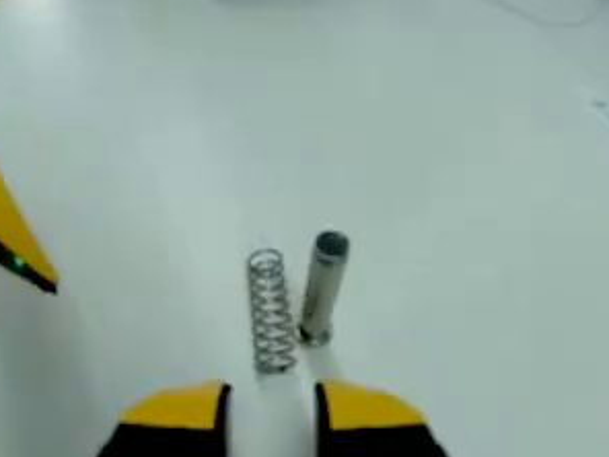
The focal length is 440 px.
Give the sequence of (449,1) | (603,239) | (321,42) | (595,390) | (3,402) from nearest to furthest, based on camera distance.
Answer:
(3,402) → (595,390) → (603,239) → (321,42) → (449,1)

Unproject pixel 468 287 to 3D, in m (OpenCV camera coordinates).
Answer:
(0.077, 0.029, 0.194)

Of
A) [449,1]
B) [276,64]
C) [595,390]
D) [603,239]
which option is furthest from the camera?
[449,1]

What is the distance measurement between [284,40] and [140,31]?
13.3cm

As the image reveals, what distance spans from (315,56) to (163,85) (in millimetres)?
123

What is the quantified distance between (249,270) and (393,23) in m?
0.32

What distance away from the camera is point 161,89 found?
27.9 cm

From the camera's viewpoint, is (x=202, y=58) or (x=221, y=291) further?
(x=202, y=58)

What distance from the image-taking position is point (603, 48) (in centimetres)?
45.2

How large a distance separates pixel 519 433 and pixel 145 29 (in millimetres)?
403

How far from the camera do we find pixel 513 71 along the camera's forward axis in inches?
13.78

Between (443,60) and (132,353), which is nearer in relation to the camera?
(132,353)

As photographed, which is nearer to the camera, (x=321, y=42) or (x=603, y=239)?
(x=603, y=239)

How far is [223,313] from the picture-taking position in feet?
0.57

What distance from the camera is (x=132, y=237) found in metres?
0.20

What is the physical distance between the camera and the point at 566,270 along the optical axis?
0.669ft

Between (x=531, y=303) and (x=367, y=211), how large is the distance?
0.320 ft

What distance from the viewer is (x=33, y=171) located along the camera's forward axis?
0.708 feet

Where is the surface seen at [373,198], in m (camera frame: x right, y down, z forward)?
(0.037, -0.015, 0.227)

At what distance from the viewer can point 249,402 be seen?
0.499 ft

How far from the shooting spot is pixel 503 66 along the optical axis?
1.157 feet

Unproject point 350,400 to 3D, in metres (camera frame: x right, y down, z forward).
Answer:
(0.011, 0.041, 0.096)

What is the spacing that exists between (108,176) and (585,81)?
1.469 feet
